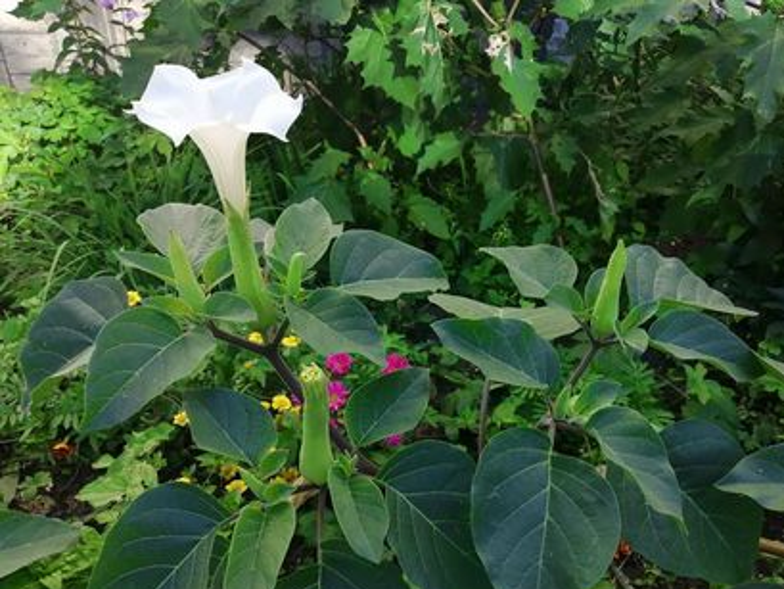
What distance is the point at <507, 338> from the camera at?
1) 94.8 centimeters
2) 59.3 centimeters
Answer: 1
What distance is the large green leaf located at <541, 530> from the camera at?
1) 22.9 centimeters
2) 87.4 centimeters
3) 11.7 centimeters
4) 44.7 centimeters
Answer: 2
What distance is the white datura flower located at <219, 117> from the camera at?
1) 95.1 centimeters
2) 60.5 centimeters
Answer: 1
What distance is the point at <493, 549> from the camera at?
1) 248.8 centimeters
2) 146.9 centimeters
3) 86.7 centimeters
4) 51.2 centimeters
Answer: 3
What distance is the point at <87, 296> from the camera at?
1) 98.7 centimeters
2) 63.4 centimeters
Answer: 1
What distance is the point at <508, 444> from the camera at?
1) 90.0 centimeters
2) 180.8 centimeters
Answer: 1
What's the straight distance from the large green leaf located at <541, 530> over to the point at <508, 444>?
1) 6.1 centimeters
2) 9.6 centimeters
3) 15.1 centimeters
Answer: 1
